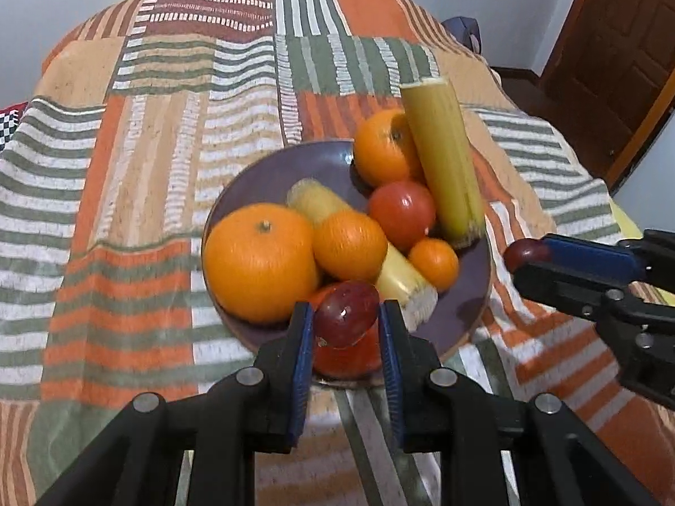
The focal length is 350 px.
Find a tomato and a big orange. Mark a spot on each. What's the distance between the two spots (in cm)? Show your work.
Tomato: pixel (402, 213), depth ≈ 21.3 cm
Big orange: pixel (261, 263), depth ≈ 16.3 cm
Difference in the image plane ≈ 7.9 cm
Depth difference = 21.3 − 16.3 = 5.0 cm
Total distance = √(difference in the image plane² + depth difference²) = √(7.9² + 5.0²) = 9.3 cm
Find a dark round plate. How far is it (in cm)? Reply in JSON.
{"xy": [472, 289], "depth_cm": 21.2}
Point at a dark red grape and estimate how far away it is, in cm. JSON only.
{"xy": [347, 322], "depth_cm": 11.1}
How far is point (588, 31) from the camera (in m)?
1.400
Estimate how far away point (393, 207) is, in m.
0.214
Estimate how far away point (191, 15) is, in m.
0.360
